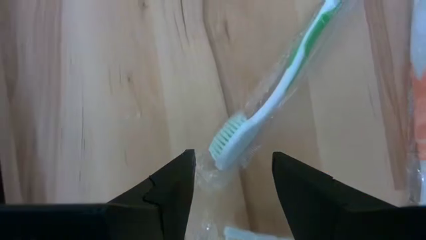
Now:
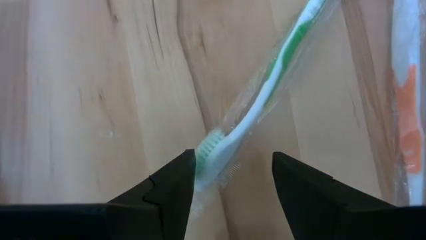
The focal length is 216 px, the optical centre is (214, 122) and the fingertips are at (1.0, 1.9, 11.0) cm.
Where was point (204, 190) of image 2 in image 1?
[225, 170]
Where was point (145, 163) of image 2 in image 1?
[169, 146]
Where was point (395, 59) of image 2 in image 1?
[413, 51]
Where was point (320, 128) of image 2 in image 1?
[337, 117]
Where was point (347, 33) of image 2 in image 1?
[368, 24]
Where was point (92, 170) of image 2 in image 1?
[120, 150]
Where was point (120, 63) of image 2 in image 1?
[148, 48]
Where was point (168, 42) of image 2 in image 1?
[194, 29]
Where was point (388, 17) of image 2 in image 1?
[408, 10]
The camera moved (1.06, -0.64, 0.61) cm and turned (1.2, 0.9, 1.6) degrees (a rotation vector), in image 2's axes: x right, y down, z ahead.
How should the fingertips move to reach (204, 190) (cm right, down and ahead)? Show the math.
In image 1: (225, 170)
Lens distortion: small
Without the rotation = (225, 170) rotated by (-1.2, -0.9, -1.6) degrees = (223, 174)
Disparity in x = 223 - 204 = 19 px
Pixels from centre = 223 - 214 = 9 px
Depth = (focal length × move right - pixels from centre × move ahead) / disparity = (216 × 1.06 - 9 × 0.61) / 19 = (228.96 - 5.49) / 19 = 223.47 / 19 = 11.8 cm
Right of the camera = (x - centre x) × depth / focal length = (204 - 214) × 11.8 / 216 = -0.5 cm
Down from the camera = (y - centre y) × depth / focal length = (190 - 122) × 11.8 / 216 = 3.7 cm
From the fingertips = (right, down, depth) - fingertips = (-0.5, 3.7, 11.8) - (1.0, 1.9, 11.0) = (-1.5, 1.8, 0.8) cm
Between the fingers? no
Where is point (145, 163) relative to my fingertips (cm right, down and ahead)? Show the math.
In image 1: (169, 146)
Lens distortion: small
Without the rotation = (169, 146) rotated by (-1.2, -0.9, -1.6) degrees = (166, 152)
Disparity in x = 166 - 145 = 21 px
Pixels from centre = 166 - 214 = -48 px
Depth = (focal length × move right - pixels from centre × move ahead) / disparity = (216 × 1.06 - (-48) × 0.61) / 21 = (228.96 - (-29.28)) / 21 = 258.24 / 21 = 12.3 cm
Right of the camera = (x - centre x) × depth / focal length = (145 - 214) × 12.3 / 216 = -3.9 cm
Down from the camera = (y - centre y) × depth / focal length = (163 - 122) × 12.3 / 216 = 2.3 cm
From the fingertips = (right, down, depth) - fingertips = (-3.9, 2.3, 12.3) - (1.0, 1.9, 11.0) = (-4.9, 0.4, 1.3) cm
Between the fingers? maybe
